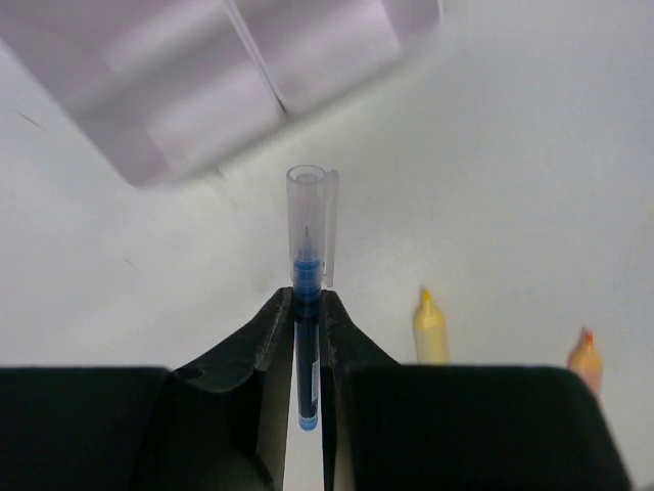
What distance separates the containers located at (235,82) from the camera (centimetres)? Digits only. 29.1
delta depth the point at (264,242) vs the pen located at (309,256) (centimetres)? Digits only. 17.6
The point at (269,177) is how far from the camera (centimetres)? Digits only. 30.6
Now find how far the pen located at (309,256) is from the point at (269,177). In centimetres, please. Digits only. 18.1
distance from camera to the point at (617,132) (centimetres)? Digits only. 30.3
